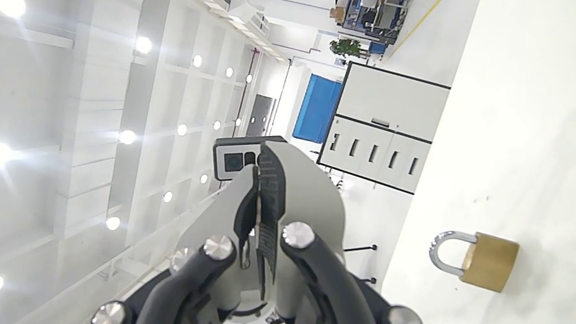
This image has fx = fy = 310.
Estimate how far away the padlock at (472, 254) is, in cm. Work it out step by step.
True span ≈ 4.2 cm
Edge pixels: (464, 281), (479, 232)
Apparent span = √((479 - 464)² + (281 - 232)²) = 51 px
Depth = focal length · true span / apparent span = 310 · 4.2 / 51 = 25.5 cm
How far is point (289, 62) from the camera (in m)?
6.43
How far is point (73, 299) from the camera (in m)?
4.18
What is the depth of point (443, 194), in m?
0.40
